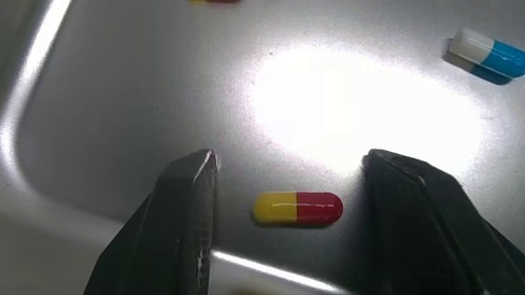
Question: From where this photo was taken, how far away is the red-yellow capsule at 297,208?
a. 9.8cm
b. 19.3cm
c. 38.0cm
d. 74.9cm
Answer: a

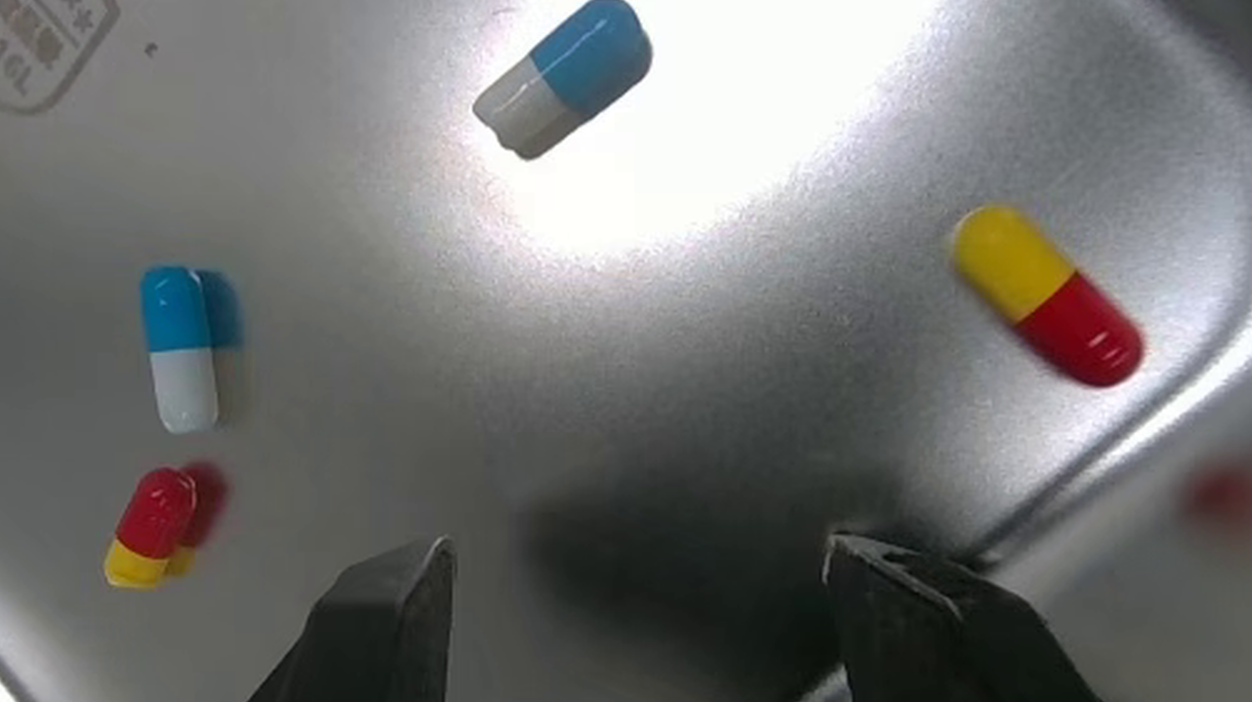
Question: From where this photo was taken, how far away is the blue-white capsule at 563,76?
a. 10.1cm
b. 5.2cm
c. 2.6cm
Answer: a

